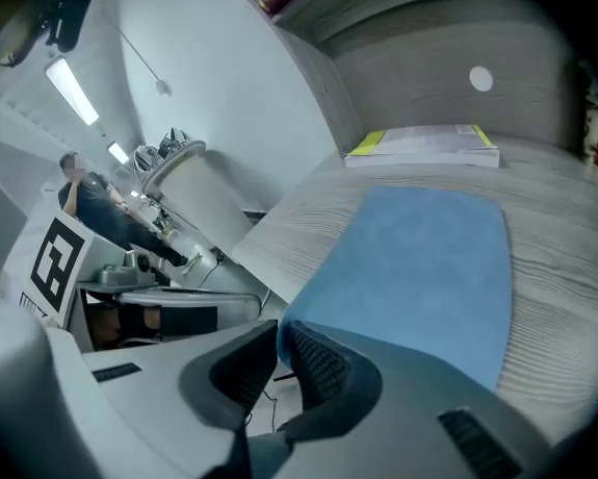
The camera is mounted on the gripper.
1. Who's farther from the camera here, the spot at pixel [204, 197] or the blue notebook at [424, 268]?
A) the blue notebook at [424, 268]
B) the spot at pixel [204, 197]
B)
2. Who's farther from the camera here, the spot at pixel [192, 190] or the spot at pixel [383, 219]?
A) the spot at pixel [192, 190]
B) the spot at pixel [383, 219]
A)
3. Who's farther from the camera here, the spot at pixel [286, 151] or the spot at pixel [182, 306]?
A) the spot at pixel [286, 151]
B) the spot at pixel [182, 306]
A)
